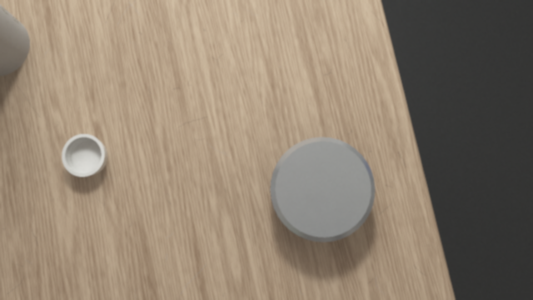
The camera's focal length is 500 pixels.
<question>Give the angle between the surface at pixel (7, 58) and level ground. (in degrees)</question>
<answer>87</answer>
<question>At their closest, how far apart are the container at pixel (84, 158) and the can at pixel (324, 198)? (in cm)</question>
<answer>14.3</answer>
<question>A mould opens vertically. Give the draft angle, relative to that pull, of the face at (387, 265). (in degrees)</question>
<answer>90</answer>
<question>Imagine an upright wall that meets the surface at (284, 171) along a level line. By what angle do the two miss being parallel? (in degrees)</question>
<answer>89</answer>
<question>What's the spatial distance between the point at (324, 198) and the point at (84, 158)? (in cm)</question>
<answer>21.1</answer>
